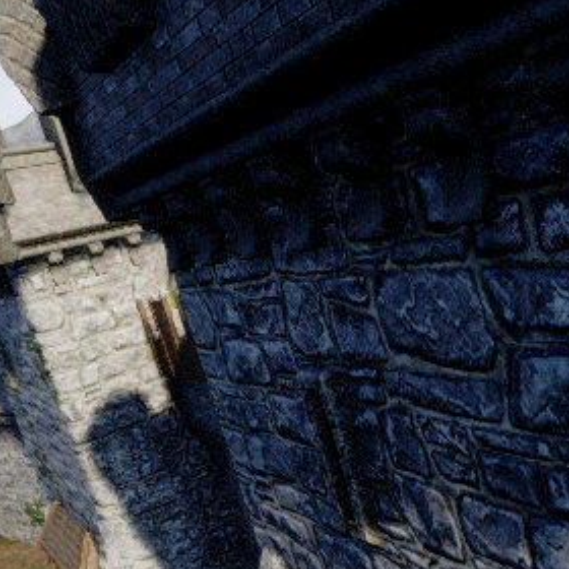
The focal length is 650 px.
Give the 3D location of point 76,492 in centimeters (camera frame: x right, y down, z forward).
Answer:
(-598, 630, 2083)

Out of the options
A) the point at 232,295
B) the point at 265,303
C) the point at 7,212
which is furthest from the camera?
the point at 7,212

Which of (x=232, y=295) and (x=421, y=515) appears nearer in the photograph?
(x=421, y=515)

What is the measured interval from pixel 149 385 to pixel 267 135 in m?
15.1

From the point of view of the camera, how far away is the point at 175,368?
1812cm

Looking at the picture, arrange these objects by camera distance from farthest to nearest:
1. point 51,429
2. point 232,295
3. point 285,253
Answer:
point 51,429, point 232,295, point 285,253

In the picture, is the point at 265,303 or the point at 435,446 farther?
the point at 265,303

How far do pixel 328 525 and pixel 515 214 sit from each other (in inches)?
187

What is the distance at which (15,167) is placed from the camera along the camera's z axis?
17.5 meters

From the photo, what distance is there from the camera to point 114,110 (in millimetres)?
7538

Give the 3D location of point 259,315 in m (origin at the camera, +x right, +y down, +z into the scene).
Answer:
(-0.22, 0.36, 7.19)

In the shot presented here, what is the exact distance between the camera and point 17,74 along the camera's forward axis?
28.0ft

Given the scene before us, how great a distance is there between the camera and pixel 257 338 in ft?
24.2

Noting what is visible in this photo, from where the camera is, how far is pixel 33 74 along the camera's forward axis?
27.9 feet

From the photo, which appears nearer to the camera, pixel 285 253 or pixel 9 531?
pixel 285 253

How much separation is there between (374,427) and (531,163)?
10.1ft

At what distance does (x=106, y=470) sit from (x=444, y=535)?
14.8 meters

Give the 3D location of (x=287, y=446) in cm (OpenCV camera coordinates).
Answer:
(8, 187, 754)

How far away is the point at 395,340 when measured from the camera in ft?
17.2

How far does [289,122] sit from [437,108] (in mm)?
1462

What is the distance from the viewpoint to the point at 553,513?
419cm

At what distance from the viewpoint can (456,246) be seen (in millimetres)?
4340

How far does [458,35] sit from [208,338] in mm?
5843
